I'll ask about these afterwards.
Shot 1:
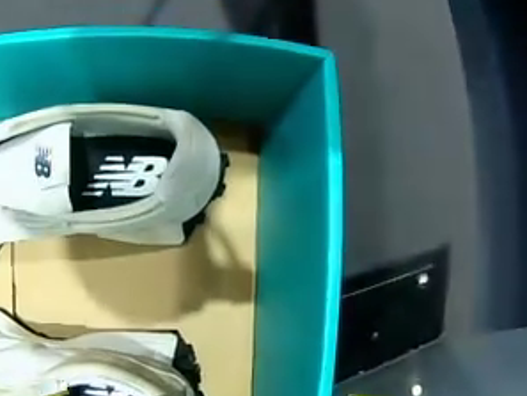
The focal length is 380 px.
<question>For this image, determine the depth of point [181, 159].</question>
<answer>18.1 cm</answer>
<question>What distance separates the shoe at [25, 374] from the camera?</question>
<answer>17.8 cm</answer>
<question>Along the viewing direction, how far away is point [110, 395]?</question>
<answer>23.2 cm</answer>
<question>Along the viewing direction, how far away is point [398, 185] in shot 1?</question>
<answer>37.6 cm</answer>
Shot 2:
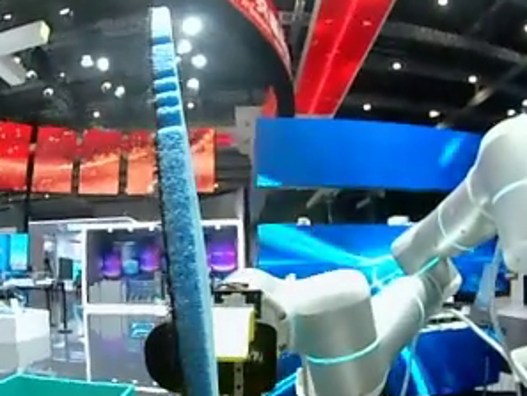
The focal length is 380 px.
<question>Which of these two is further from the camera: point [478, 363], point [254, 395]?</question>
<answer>point [478, 363]</answer>
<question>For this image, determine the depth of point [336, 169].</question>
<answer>254.7 cm</answer>
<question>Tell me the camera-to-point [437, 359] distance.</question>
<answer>224.6 cm</answer>
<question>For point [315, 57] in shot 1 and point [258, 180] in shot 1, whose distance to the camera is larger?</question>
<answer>point [258, 180] in shot 1</answer>
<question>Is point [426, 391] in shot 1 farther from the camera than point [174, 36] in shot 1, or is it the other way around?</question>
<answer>point [426, 391] in shot 1</answer>
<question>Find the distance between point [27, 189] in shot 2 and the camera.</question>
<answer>618.2 cm</answer>
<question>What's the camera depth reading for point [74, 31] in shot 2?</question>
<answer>495.1 cm</answer>
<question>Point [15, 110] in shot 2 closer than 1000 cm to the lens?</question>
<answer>yes</answer>
